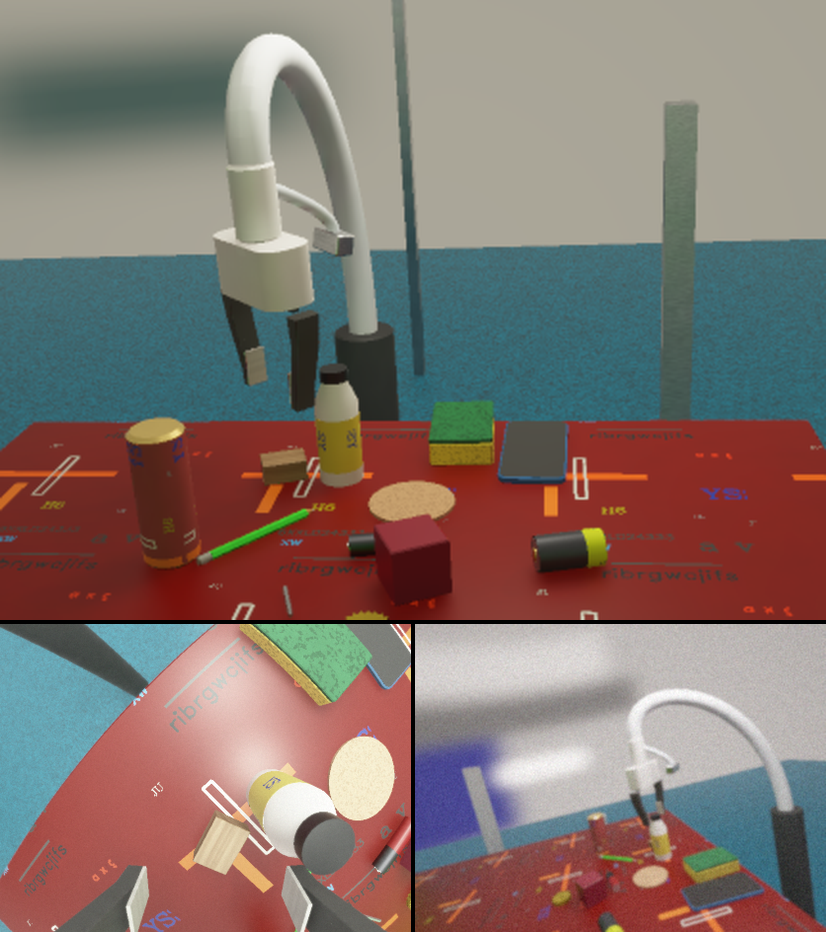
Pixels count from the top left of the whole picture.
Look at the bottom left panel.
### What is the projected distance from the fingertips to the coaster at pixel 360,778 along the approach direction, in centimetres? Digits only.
8.8

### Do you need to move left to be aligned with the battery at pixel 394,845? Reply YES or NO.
NO.

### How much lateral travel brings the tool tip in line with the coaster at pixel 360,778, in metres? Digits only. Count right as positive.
+0.153

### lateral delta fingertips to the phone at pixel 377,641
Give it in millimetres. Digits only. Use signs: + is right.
+177

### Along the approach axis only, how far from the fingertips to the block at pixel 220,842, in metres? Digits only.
0.070

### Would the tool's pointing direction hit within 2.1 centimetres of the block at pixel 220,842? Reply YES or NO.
YES.

